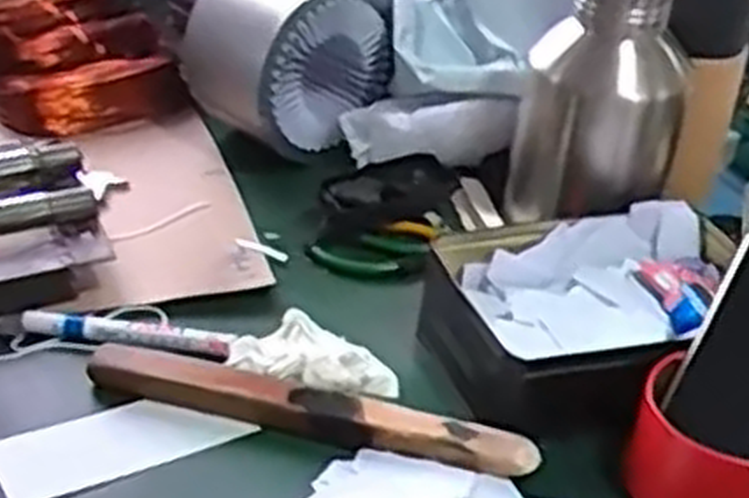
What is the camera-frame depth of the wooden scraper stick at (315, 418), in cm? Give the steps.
Opposite edges: (88, 362), (542, 464)
True size parallel to the image plane ≈ 28.4 cm
Apparent size = √((542 − 88)² + (464 − 362)²) = 465 px
Focal length ≈ 1110 px
Depth = focal length × true size / apparent size = 1110 × 28.4 / 465 = 67.8 cm
